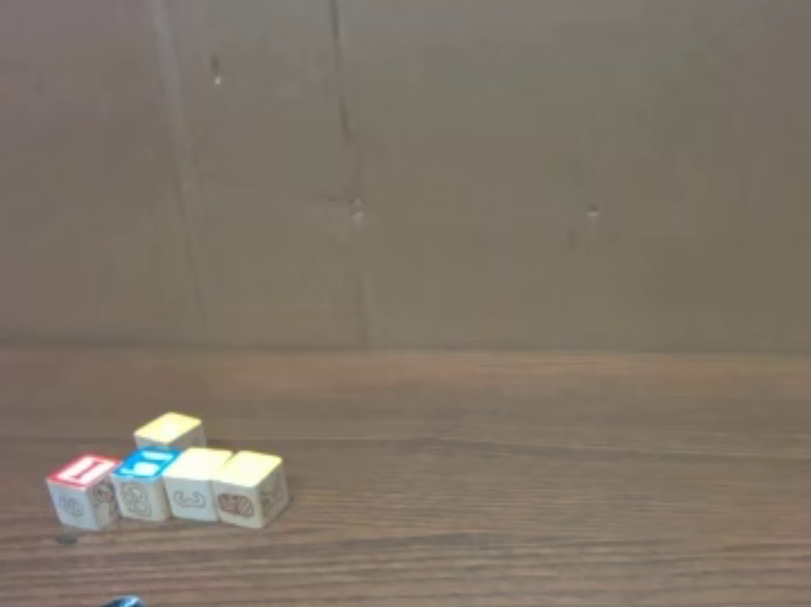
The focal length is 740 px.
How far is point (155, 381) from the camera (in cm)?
59.8
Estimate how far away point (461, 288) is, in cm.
62.1
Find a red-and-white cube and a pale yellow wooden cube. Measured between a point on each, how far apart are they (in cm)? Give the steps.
Red-and-white cube: at (82, 488), depth ≈ 41.1 cm
Pale yellow wooden cube: at (252, 497), depth ≈ 41.1 cm
Offset across the image ≈ 9.7 cm
Depth offset = 41.1 - 41.1 = 0.0 cm
Distance = sqrt(offset across the image^2 + depth offset^2) = sqrt(9.7^2 + 0.0^2) = 9.7 cm
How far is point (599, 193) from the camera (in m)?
0.578
